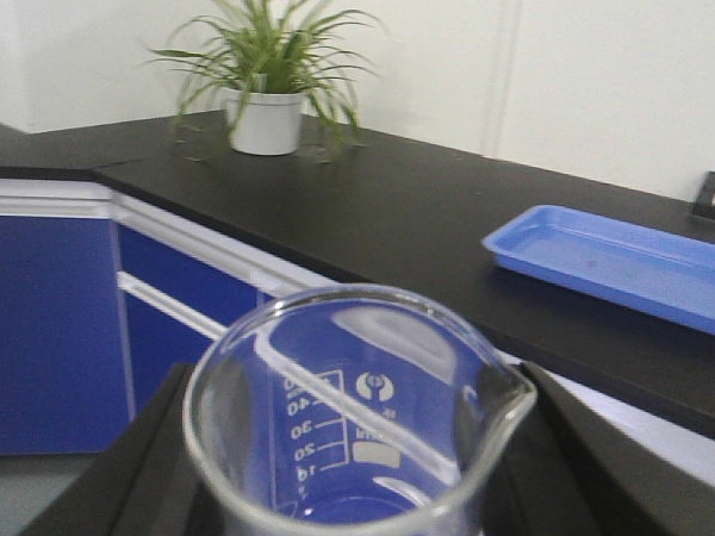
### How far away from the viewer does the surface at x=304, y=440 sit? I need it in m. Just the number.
0.127

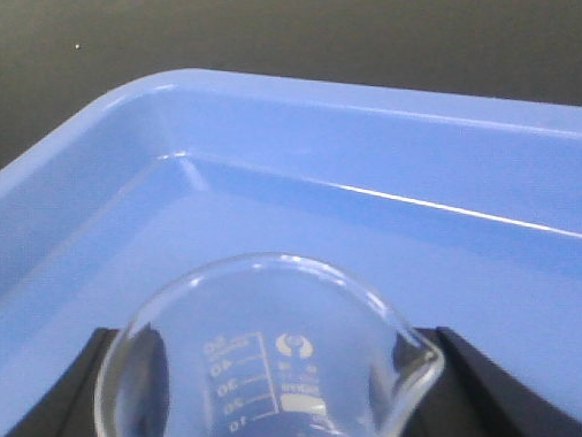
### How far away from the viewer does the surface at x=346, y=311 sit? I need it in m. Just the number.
0.114

